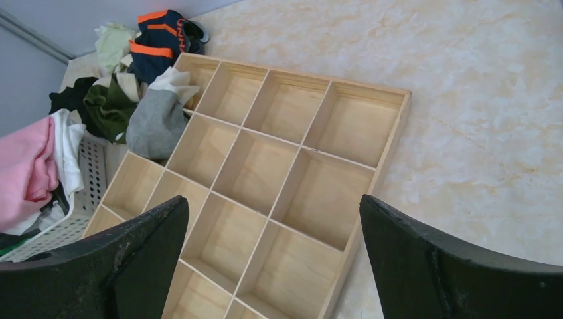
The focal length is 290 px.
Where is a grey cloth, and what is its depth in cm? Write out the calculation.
Position in the image: (157, 122)
Opposite edges: (141, 155), (173, 91)
Size in pixels = √((173 − 141)² + (155 − 91)²) = 72 px
True size ≈ 12.6 cm
Depth = focal length × true size / size in pixels = 290 × 12.6 / 72 = 50.8 cm
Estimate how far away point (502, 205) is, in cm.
33.0
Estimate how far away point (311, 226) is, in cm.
40.9
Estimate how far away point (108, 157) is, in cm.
63.3
